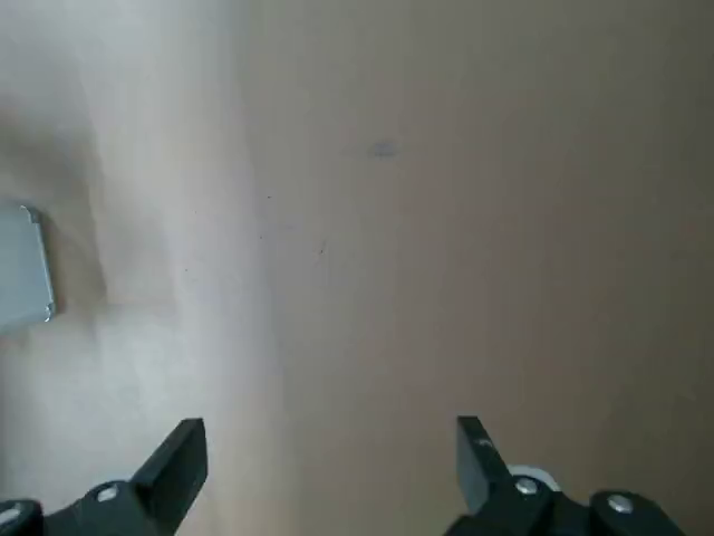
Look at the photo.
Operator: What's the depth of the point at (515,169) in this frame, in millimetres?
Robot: Roughly 563 mm.
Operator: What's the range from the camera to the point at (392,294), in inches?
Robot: Roughly 23.4 in.
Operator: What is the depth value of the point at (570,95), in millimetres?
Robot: Roughly 547 mm.
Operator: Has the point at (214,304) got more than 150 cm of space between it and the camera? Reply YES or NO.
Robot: NO.
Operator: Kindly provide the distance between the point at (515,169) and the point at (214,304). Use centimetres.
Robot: Roughly 44.8 cm.
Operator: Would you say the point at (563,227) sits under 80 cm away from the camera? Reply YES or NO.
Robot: YES.
